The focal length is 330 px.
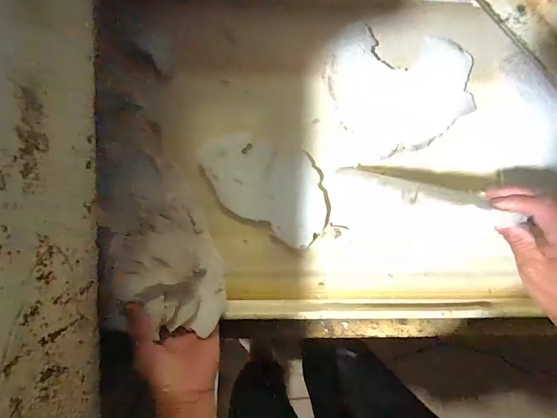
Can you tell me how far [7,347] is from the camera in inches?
7.80

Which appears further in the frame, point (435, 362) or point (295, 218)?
point (435, 362)

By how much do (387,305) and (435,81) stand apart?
29.2 centimetres

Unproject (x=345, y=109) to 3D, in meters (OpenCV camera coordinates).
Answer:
(0.083, -0.123, 0.414)

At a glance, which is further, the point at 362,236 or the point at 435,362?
the point at 435,362

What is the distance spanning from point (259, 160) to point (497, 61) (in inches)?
13.01

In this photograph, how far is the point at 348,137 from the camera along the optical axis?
1.377 ft

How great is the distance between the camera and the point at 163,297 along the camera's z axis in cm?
33.5

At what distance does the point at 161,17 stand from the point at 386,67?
27.4cm

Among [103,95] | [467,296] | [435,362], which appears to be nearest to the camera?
[103,95]

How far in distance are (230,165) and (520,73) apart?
0.382m

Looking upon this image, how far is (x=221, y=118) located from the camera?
45.2 cm

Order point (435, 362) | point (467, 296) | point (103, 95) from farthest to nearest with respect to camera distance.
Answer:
point (435, 362), point (467, 296), point (103, 95)

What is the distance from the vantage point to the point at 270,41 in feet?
1.449

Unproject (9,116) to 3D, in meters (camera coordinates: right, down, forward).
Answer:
(-0.158, -0.054, 0.195)

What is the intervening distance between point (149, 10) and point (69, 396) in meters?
0.386

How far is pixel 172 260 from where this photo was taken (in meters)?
0.322

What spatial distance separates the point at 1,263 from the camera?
0.192 metres

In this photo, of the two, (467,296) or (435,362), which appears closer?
(467,296)

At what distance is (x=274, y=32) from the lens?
43.9 centimetres

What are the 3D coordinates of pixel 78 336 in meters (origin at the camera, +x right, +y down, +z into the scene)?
(-0.168, 0.107, 0.279)

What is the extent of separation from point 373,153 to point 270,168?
13.2cm

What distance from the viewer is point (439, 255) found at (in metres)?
0.420
